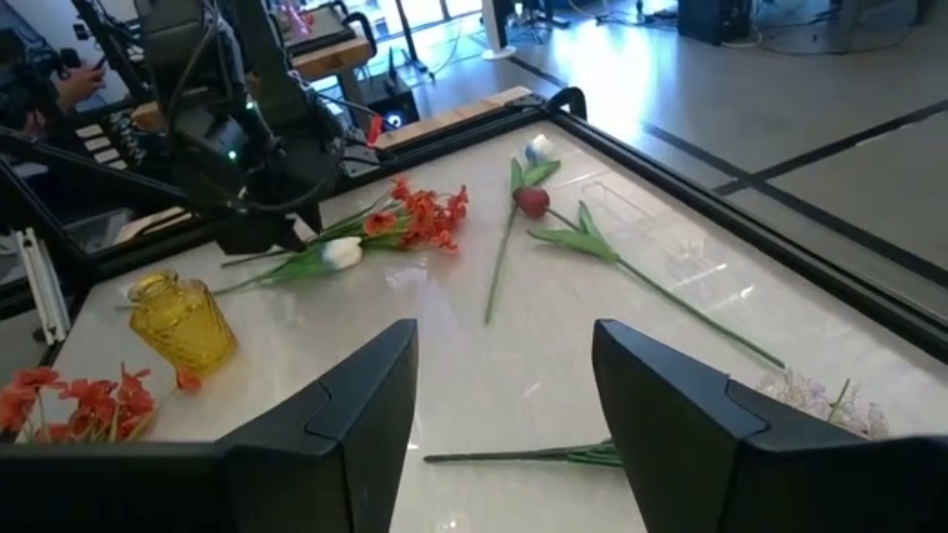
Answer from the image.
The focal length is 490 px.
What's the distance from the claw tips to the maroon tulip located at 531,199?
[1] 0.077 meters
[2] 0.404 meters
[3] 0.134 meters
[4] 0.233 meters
[2] 0.404 meters
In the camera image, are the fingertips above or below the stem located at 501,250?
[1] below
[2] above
[1] below
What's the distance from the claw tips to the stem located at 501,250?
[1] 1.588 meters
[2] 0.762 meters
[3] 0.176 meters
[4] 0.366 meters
[4] 0.366 meters
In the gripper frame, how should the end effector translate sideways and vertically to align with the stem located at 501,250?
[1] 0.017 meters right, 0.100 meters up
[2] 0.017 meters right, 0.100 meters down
[2] 0.017 meters right, 0.100 meters down
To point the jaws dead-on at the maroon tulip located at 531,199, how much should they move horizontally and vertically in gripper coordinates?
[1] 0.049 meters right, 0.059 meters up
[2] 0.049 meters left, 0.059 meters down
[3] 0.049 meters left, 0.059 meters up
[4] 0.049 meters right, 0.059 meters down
[4] 0.049 meters right, 0.059 meters down
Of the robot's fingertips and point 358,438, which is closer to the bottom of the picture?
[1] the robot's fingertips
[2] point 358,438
[2] point 358,438
